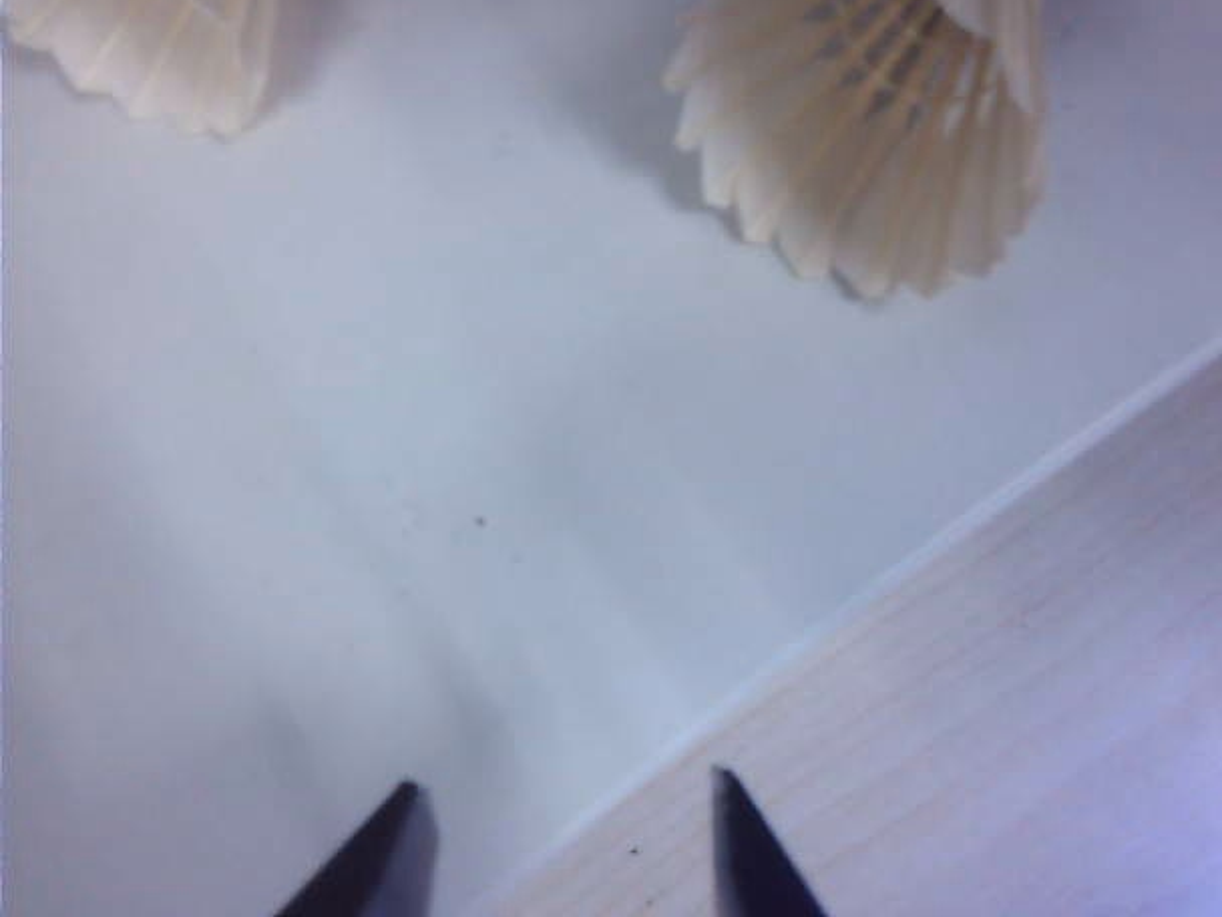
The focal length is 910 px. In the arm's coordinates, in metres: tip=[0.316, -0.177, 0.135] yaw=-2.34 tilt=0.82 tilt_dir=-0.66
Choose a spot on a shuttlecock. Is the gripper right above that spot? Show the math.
Shuttlecock: pixel (865, 87)
Spot straight below the gripper: (646, 772)
Gap right in the image ~ 0.042 m
Gap up in the image ~ 0.129 m
Image right, in the arm's axes = (cos(yaw), sin(yaw)) = (cos(-2.34), sin(-2.34)) = (-0.696, -0.718)
Image up, in the arm's axes = (-sin(yaw), cos(yaw)) = (0.718, -0.696)
Move = gap right * image right + gap up * image up = 0.042 * (-0.696, -0.718) + 0.129 * (0.718, -0.696) = (0.063, -0.120) m
Goal = tip + move = (0.316, -0.177) + (0.063, -0.120) = (0.379, -0.297) m
Length of the move = sqrt(0.063**2 + (-0.120)**2) = 0.136 m
Lined up (within 0.02 m)? 0.136 >= 0.02, so no
